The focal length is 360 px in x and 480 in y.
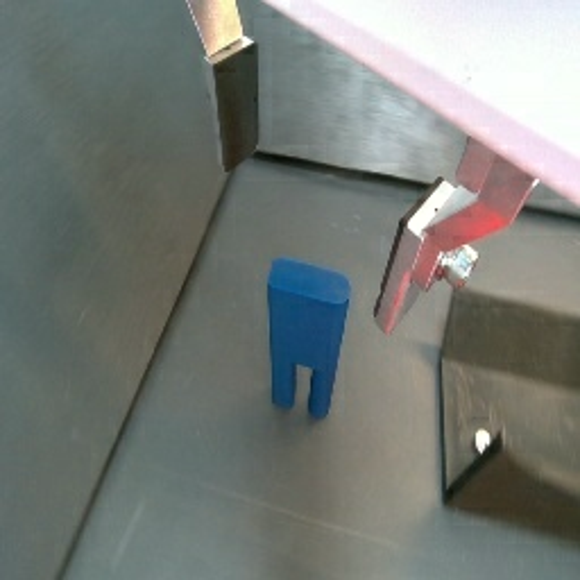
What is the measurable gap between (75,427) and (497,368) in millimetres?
281

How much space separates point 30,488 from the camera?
0.191 metres

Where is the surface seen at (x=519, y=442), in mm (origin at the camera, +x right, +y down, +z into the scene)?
(153, 73, 228)

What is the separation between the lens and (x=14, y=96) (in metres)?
0.221

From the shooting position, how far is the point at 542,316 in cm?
24.1

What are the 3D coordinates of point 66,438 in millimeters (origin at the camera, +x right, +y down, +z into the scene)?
(-128, 65, 207)

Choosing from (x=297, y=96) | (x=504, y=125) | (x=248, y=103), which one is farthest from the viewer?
(x=297, y=96)

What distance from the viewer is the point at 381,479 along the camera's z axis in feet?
0.735

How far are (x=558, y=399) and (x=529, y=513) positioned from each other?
0.264ft

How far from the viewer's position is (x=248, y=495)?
0.721 ft

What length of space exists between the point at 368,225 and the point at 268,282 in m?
0.188

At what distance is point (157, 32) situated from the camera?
31.8cm

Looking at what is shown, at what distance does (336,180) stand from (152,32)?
0.198 meters

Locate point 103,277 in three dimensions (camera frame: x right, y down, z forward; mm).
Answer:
(-123, -8, 241)

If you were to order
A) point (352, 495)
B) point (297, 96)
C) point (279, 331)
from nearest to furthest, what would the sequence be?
point (279, 331)
point (352, 495)
point (297, 96)

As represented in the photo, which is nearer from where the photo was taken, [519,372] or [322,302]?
[322,302]

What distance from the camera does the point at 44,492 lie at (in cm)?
19.5

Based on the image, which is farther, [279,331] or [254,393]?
[254,393]

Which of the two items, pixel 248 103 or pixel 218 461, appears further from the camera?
pixel 218 461

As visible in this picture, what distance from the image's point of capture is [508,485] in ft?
0.586

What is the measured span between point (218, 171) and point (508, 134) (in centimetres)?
30.5

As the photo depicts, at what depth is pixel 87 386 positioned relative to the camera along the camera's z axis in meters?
0.221

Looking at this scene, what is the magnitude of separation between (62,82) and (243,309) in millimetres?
176
